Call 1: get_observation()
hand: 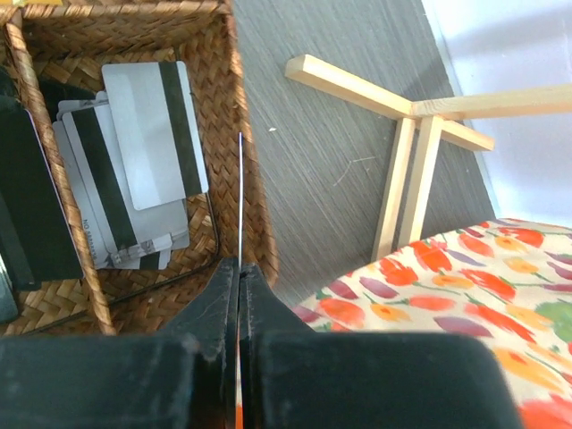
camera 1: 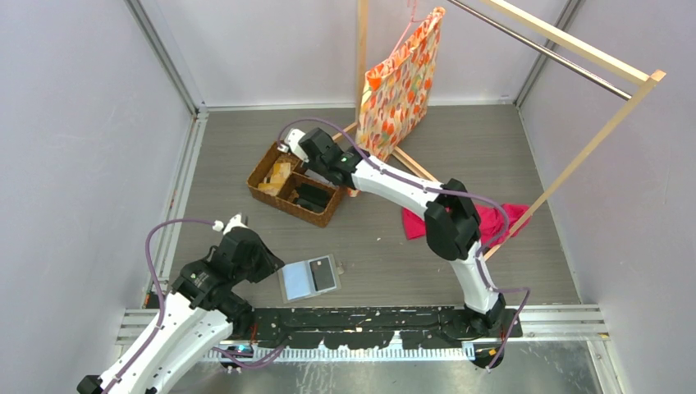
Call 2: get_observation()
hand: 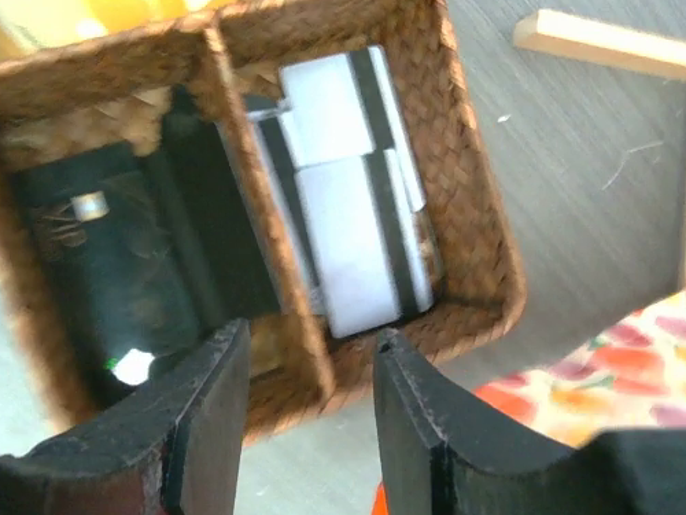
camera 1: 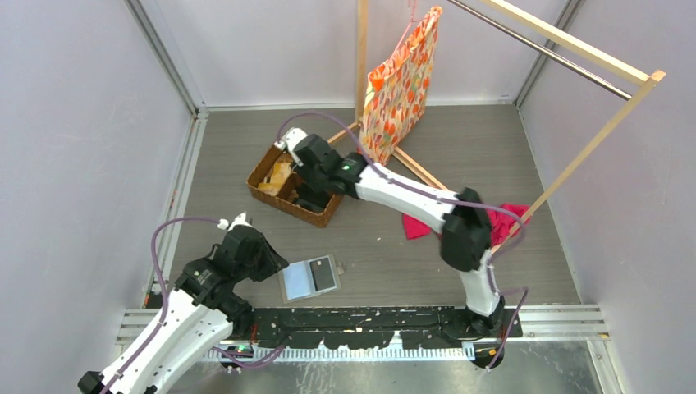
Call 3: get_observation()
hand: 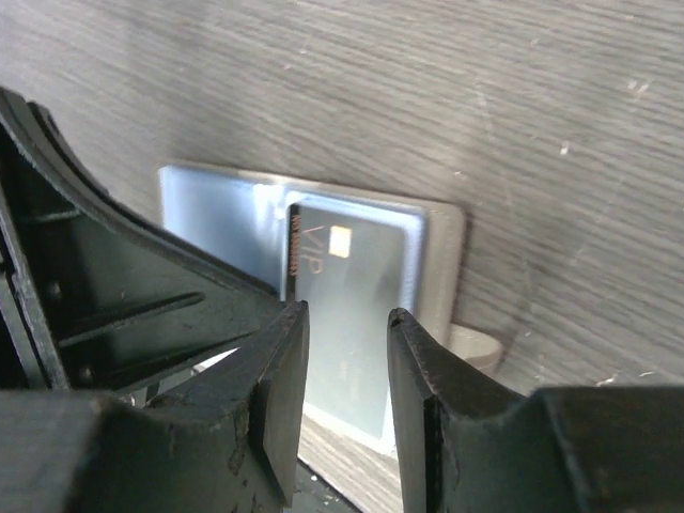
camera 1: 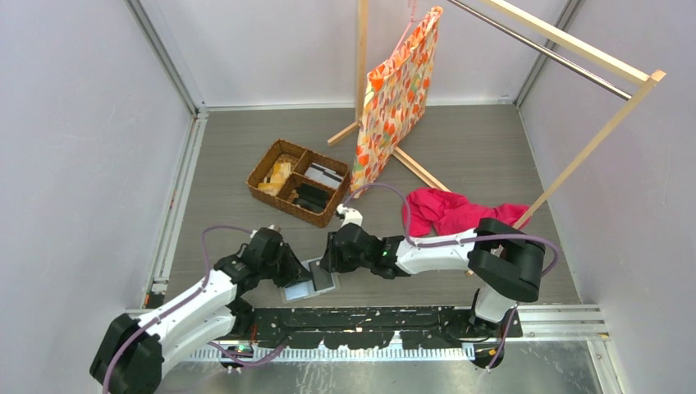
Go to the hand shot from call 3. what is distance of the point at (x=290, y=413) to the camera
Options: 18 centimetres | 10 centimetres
10 centimetres

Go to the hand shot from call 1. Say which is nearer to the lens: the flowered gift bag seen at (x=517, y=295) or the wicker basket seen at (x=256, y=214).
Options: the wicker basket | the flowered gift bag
the wicker basket

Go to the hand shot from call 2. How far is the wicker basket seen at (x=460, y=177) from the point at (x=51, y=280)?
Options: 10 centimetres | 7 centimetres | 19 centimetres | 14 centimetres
19 centimetres

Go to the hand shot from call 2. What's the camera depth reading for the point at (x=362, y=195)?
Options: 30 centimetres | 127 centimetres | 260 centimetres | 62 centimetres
30 centimetres

